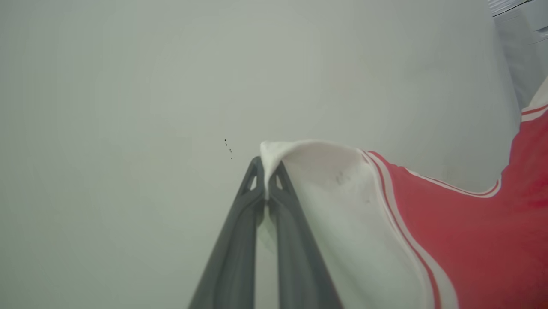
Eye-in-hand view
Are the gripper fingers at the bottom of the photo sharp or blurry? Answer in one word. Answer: Blurry
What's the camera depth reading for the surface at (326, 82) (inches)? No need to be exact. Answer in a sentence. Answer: I'd say 21 inches.
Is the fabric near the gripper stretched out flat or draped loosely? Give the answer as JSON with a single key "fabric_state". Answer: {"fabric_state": "draped loosely"}
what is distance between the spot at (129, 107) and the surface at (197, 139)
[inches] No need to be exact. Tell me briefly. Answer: Around 6 inches, point to point.
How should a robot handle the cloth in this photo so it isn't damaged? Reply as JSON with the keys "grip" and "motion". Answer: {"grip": "gentle but firm pinch", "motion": "slow and smooth, without yanking"}
